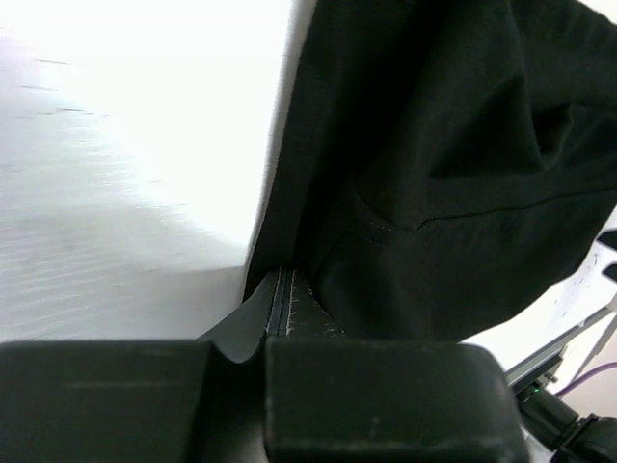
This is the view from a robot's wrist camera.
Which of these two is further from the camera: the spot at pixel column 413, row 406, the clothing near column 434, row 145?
the clothing near column 434, row 145
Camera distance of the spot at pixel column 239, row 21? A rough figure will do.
4 inches
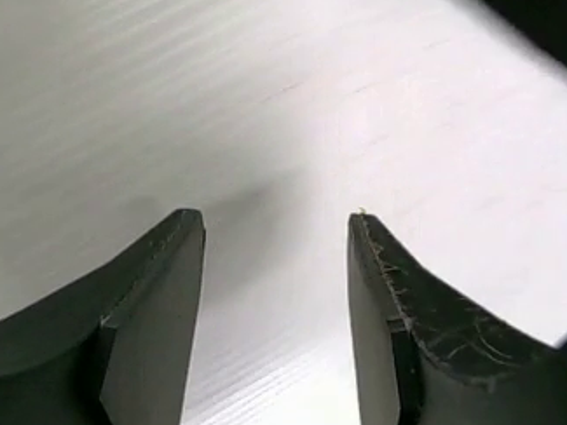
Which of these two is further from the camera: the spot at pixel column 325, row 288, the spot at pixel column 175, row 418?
the spot at pixel column 325, row 288
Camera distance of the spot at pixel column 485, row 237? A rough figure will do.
9 inches
